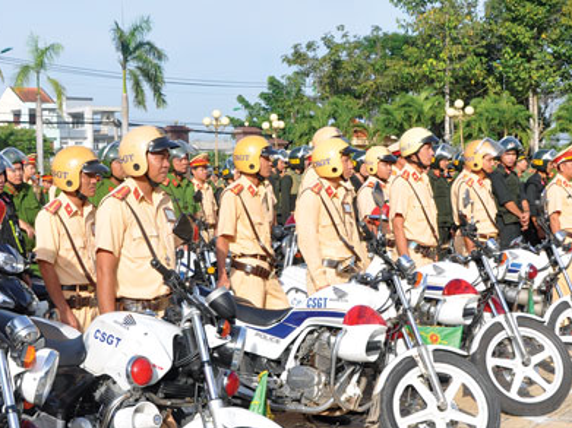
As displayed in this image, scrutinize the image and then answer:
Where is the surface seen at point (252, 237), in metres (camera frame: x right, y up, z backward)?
(-0.26, -0.18, -7.24)

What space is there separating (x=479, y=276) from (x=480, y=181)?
3.08 metres

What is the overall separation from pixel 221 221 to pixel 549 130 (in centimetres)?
3340

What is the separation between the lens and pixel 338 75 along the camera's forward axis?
48462 mm

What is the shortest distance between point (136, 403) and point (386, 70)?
139ft

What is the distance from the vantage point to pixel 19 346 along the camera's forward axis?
3114 millimetres

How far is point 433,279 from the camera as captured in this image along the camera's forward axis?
6.54 metres

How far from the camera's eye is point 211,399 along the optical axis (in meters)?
3.83

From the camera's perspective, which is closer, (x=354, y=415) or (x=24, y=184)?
(x=354, y=415)

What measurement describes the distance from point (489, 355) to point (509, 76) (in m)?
36.0

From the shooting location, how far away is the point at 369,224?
20.8 ft

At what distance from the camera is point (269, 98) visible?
53.0 meters

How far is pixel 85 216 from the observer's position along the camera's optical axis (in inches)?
275

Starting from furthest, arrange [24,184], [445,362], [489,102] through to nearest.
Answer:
[489,102], [24,184], [445,362]

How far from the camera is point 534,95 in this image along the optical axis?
1665 inches

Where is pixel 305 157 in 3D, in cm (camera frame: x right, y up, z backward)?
(31, 92, -1523)

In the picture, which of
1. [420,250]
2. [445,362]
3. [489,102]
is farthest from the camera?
[489,102]

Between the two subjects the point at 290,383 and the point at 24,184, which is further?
the point at 24,184

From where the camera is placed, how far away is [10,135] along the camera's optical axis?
212ft

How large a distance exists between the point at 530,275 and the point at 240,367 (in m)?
2.72

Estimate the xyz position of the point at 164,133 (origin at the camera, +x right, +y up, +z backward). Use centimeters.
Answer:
(-76, 50, -594)

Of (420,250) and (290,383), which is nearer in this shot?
(290,383)

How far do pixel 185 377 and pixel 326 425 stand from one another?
2298mm
